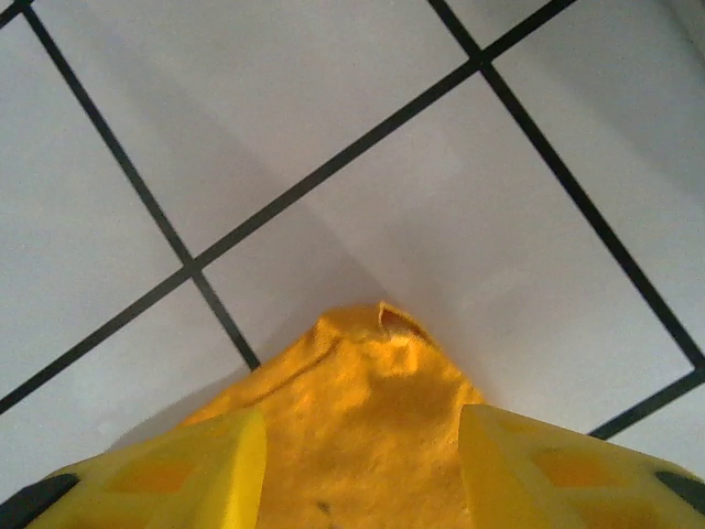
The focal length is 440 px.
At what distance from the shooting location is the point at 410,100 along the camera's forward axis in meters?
0.120

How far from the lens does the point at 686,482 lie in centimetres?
6.0

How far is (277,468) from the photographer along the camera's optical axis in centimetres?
12.3

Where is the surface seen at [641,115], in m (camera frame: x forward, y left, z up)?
(0.112, -0.075, 0.040)

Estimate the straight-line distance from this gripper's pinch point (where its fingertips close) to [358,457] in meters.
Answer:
0.033

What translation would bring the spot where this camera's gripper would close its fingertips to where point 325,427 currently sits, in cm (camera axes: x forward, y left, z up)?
(2.8, 0.9, -1.0)

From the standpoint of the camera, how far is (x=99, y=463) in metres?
0.068

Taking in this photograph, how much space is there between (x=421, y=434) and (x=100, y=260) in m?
0.108

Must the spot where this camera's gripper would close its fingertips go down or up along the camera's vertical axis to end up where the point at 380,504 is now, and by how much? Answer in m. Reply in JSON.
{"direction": "down", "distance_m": 0.031}

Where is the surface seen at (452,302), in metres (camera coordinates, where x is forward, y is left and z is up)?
(0.118, -0.027, -0.009)

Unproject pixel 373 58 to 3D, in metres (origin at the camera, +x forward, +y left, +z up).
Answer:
(0.121, -0.006, 0.059)

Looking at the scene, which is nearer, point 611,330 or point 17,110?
point 611,330

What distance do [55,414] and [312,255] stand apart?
96 mm

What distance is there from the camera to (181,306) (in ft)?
0.422

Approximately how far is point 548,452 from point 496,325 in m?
0.050

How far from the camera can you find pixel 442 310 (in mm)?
119

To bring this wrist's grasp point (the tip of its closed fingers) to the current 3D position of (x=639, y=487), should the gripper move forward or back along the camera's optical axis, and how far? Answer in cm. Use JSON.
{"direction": "back", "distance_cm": 3.4}

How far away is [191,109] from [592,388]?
13.7cm

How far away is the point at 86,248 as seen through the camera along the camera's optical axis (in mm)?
133

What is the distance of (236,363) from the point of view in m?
0.126

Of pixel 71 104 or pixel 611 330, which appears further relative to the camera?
pixel 71 104

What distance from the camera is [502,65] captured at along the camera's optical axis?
116mm

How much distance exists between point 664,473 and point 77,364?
14.8 cm
